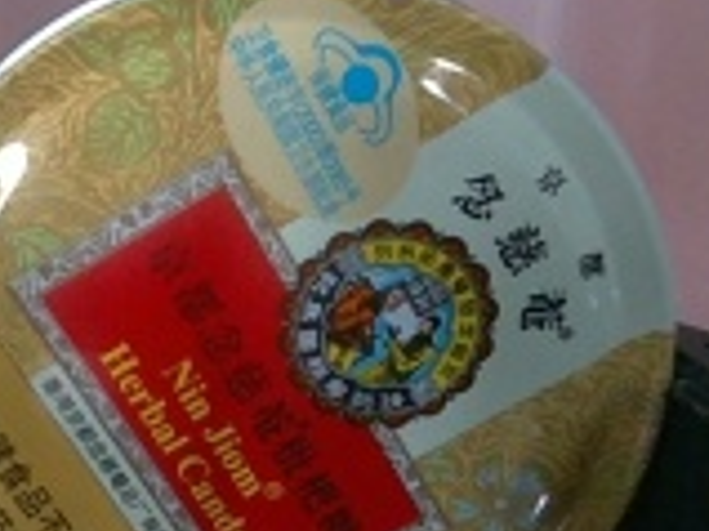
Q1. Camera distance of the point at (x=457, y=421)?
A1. Around 82 millimeters.

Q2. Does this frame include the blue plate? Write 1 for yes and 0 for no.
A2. 0

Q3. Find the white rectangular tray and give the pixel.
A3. There isn't a white rectangular tray in this view.

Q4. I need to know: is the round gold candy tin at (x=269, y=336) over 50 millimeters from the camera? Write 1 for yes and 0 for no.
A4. 1

